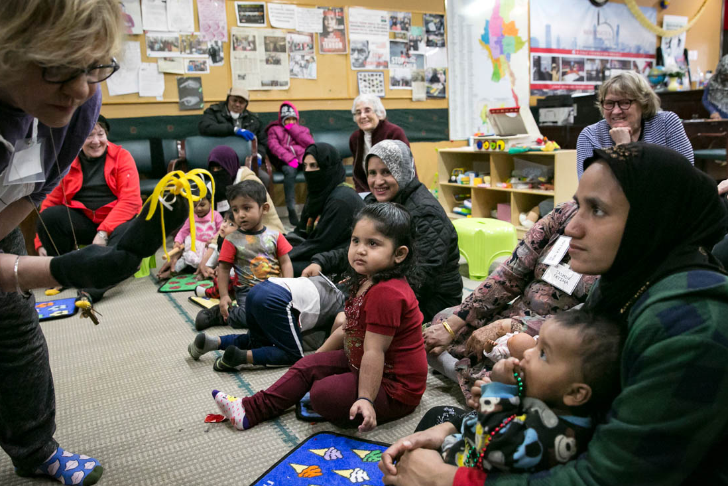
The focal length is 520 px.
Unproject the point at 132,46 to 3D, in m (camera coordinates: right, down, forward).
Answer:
(-2.17, -1.84, 4.94)

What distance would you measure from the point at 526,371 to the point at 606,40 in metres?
7.79

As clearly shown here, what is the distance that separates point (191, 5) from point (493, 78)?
12.1 feet

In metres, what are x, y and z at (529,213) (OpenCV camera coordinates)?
(1.41, -0.25, 4.45)

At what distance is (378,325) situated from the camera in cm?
157

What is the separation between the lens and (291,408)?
1841mm

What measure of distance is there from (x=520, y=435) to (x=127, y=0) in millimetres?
5317

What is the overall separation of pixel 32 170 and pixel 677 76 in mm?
7254

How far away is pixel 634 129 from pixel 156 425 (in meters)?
2.58

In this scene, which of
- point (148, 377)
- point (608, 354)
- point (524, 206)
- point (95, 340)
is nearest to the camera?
point (608, 354)

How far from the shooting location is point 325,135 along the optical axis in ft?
18.4

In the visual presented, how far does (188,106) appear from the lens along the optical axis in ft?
17.1

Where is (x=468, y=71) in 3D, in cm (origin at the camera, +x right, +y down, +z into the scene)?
(131, -215, 654)

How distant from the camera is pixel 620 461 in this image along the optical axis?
703mm

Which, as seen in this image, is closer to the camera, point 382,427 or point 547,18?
point 382,427

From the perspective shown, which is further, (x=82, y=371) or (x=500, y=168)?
(x=500, y=168)

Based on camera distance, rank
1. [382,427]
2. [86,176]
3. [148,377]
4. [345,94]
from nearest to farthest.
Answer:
[382,427] → [148,377] → [86,176] → [345,94]

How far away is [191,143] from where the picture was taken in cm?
478

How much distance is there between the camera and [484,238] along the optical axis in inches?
133

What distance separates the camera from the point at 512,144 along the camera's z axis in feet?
14.8

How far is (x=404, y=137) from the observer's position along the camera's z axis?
12.9 ft

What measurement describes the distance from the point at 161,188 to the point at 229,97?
427 centimetres

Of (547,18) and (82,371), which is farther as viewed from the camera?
(547,18)
